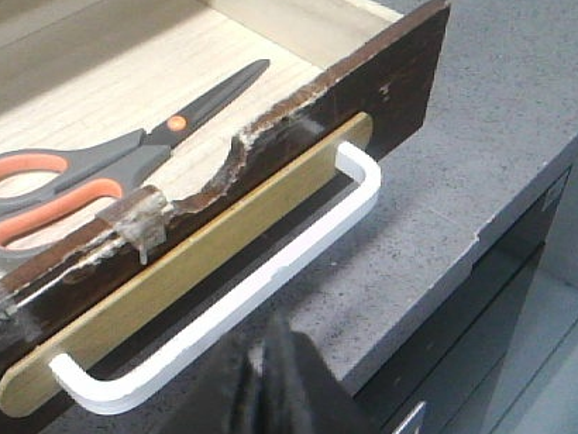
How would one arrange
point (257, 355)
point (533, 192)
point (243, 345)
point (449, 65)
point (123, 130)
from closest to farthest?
point (243, 345) → point (123, 130) → point (257, 355) → point (533, 192) → point (449, 65)

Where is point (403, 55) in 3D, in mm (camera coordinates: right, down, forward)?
(53, -74, 320)

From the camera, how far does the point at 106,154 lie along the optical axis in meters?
0.344

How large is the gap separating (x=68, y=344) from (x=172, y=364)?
0.037 metres

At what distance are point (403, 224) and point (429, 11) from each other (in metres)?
0.187

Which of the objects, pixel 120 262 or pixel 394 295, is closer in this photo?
pixel 120 262

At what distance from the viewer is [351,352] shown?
41.0cm

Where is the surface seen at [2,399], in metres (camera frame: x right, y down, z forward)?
(-0.097, 0.062, 0.231)

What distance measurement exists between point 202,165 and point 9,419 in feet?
0.508

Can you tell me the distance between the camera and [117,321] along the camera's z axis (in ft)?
0.824

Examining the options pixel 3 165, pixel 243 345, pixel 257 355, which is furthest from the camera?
pixel 257 355

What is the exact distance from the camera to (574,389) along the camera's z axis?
4.310 feet

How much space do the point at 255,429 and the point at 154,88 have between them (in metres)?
0.323

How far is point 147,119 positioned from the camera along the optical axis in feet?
1.236

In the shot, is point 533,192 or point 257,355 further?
point 533,192

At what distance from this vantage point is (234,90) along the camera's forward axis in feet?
1.280

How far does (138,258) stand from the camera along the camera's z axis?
0.245m

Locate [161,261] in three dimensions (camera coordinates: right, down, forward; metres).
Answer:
(-0.047, 0.017, 0.255)

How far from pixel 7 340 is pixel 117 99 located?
7.85 inches

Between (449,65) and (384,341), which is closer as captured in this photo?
(384,341)

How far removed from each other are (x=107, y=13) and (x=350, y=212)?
24.5 centimetres

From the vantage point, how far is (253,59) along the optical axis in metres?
0.410

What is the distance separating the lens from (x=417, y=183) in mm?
507
